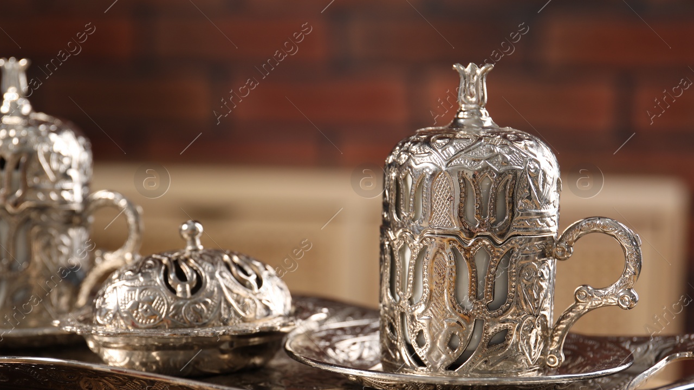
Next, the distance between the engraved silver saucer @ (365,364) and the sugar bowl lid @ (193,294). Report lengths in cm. 6.9 centimetres
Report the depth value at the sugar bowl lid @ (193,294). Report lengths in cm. 55.0 centimetres
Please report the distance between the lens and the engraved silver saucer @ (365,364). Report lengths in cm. 55.6 centimetres
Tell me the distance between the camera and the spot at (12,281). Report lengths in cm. 62.3 centimetres
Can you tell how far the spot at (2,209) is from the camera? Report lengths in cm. 61.7 centimetres
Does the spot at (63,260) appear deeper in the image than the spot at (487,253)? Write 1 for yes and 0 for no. 1
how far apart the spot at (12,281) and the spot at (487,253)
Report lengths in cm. 21.2 centimetres
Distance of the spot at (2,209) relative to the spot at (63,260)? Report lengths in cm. 3.4 centimetres
